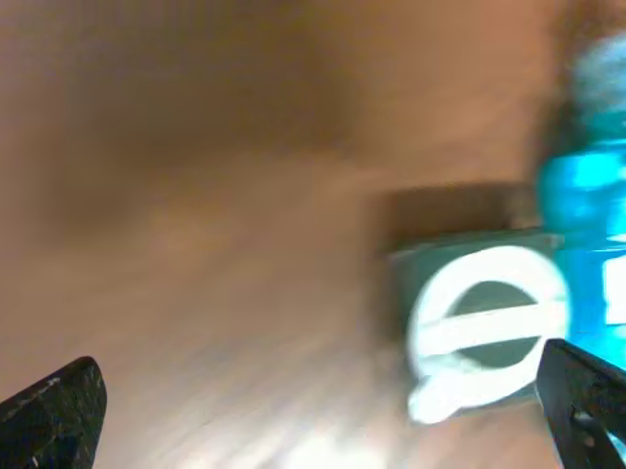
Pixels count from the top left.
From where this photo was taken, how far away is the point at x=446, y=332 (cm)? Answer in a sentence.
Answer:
The picture puts the point at x=446, y=332 at a depth of 15cm.
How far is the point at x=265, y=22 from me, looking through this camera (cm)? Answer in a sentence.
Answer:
The camera sees the point at x=265, y=22 at a depth of 16cm.
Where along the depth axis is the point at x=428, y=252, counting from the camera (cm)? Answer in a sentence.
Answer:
The z-distance from the camera to the point at x=428, y=252 is 15cm.
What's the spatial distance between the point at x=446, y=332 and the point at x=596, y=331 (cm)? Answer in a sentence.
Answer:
The point at x=446, y=332 and the point at x=596, y=331 sit about 6cm from each other.
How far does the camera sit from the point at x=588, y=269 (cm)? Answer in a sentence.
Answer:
The picture puts the point at x=588, y=269 at a depth of 16cm.
